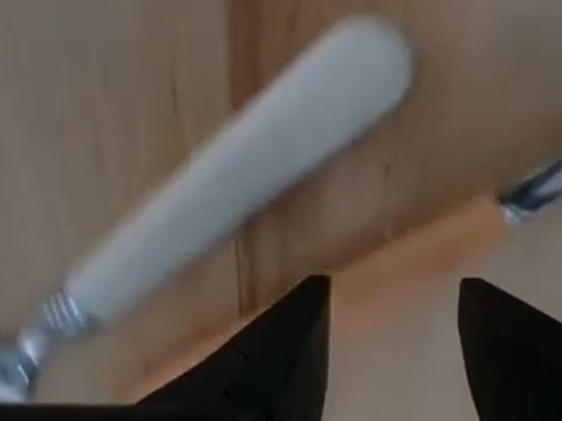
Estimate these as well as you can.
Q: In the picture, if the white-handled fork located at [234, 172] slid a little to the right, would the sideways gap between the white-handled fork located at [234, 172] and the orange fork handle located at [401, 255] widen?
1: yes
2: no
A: 2
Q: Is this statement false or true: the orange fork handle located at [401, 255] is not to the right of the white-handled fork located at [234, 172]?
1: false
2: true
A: 1
